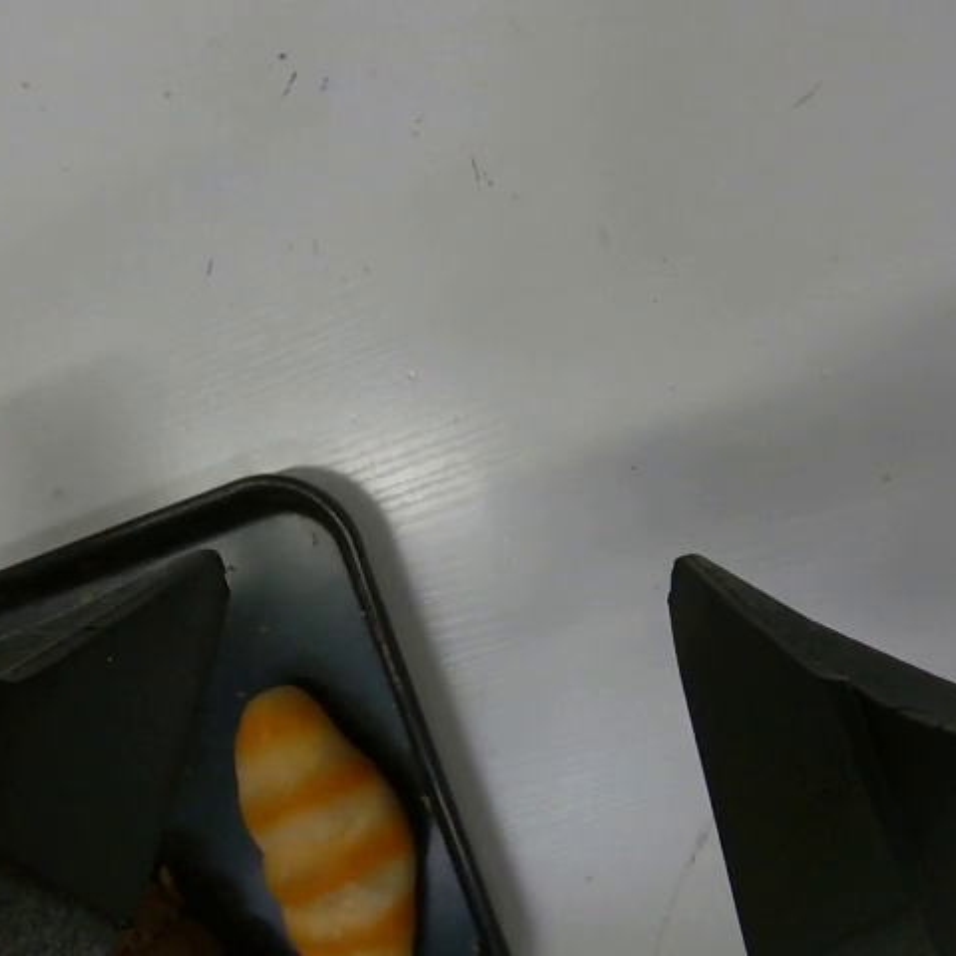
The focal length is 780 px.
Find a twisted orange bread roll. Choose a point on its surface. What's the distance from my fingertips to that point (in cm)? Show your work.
Where the fingertips would meet: pixel (443, 573), depth ≈ 14.9 cm
Twisted orange bread roll: pixel (325, 821), depth ≈ 28.8 cm
Forward = object depth - fingertip depth = 28.8 - 14.9 = 13.9 cm
Right of the fingertips ≈ -4.9 cm
Down from the fingertips ≈ 11.0 cm
Distance = √(forward² + right² + down²) = √(13.9² + (-4.9)² + 11.0²) = 18.4 cm
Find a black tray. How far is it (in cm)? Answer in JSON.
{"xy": [307, 626], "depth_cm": 31.9}
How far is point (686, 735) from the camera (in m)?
0.298
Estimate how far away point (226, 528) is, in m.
0.322
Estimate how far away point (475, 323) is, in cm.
30.4
